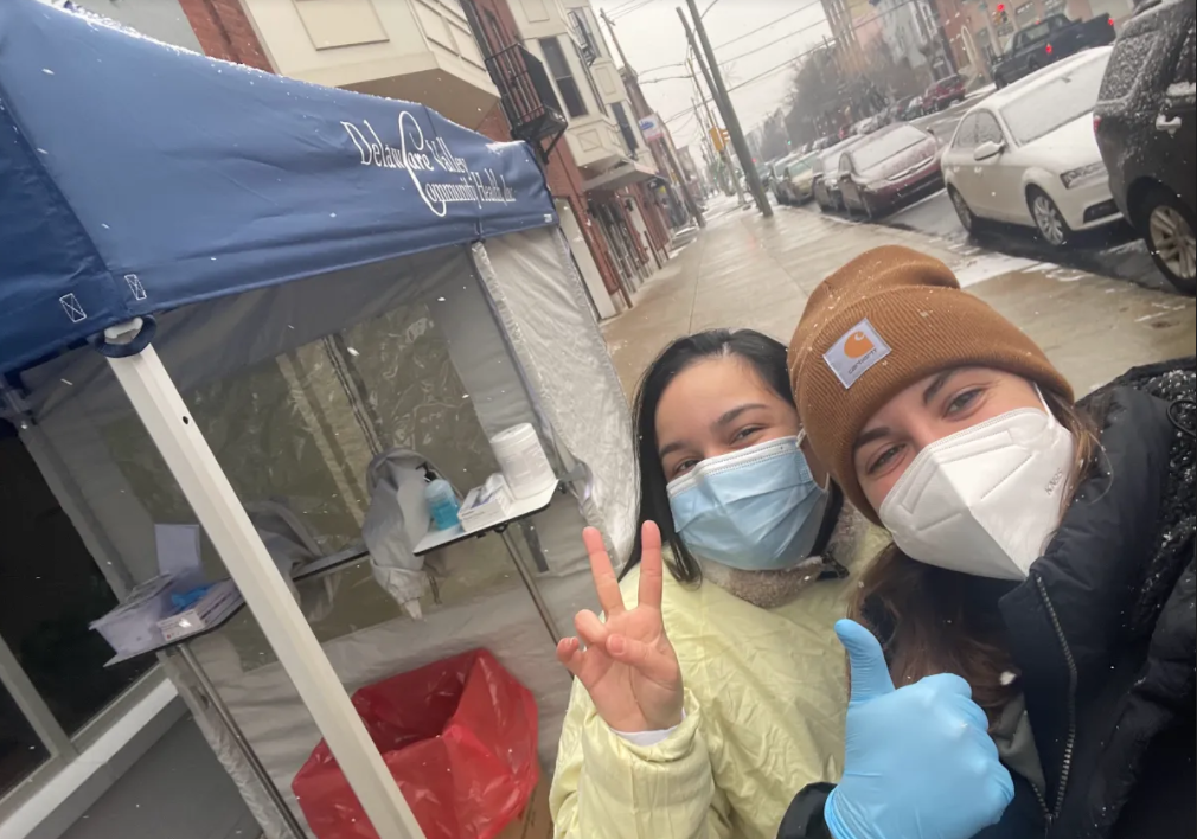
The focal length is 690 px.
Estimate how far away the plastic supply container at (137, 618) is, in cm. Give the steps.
Edges: (90, 627), (174, 578)
True span ≈ 29.7 cm
Span in pixels = sqrt((174 - 90)^2 + (627 - 578)^2) = 97 px
Distance from the camera = focal length * true span / span in pixels = 690 * 29.7 / 97 = 211.3 cm
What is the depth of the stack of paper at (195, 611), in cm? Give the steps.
Edges: (156, 624), (240, 592)
True span ≈ 27.7 cm
Span in pixels = sqrt((240 - 156)^2 + (624 - 592)^2) = 90 px
Distance from the camera = focal length * true span / span in pixels = 690 * 27.7 / 90 = 212.4 cm
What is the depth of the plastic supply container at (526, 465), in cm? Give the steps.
Edges: (508, 427), (537, 494)
True span ≈ 26.7 cm
Span in pixels = sqrt((537 - 508)^2 + (494 - 427)^2) = 73 px
Distance from the camera = focal length * true span / span in pixels = 690 * 26.7 / 73 = 252.4 cm
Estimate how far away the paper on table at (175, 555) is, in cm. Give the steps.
Edges: (178, 524), (178, 579)
True span ≈ 18.8 cm
Span in pixels = 579 - 524 = 55 px
Distance from the camera = focal length * true span / span in pixels = 690 * 18.8 / 55 = 235.9 cm
